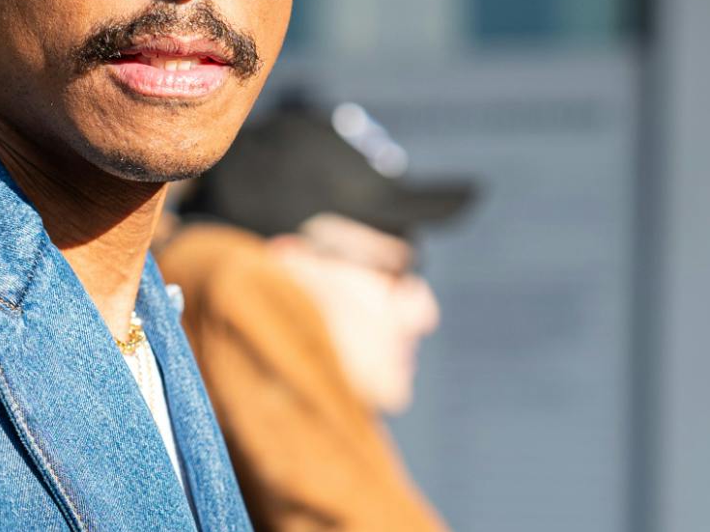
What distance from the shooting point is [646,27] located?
4779mm

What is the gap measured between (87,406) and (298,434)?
1.13 metres

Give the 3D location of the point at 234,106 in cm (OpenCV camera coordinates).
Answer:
(-9, -12, 138)

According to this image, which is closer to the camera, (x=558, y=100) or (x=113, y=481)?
(x=113, y=481)

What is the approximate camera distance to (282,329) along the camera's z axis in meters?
2.46

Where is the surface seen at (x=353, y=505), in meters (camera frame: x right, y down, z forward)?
(0.00, 0.30, 2.33)

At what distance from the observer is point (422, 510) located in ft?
8.12

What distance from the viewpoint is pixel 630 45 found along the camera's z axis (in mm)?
4808

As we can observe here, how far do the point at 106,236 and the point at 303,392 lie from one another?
0.99m

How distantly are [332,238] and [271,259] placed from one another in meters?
0.33

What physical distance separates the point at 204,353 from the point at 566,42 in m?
2.64

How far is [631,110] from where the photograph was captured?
15.7 ft

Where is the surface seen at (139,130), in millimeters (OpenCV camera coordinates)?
(-159, -100, 1327)

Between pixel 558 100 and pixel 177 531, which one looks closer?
pixel 177 531

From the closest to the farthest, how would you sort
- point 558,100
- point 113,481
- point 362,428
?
point 113,481, point 362,428, point 558,100

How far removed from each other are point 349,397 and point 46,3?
1229 mm

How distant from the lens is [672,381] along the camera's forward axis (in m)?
4.61

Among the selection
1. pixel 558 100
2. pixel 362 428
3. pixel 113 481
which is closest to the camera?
pixel 113 481

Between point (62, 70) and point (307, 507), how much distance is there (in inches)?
44.1

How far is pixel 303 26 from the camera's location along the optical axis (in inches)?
198

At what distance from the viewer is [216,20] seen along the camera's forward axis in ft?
4.37

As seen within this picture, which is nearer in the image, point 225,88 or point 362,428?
point 225,88

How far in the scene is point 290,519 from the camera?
2327 mm
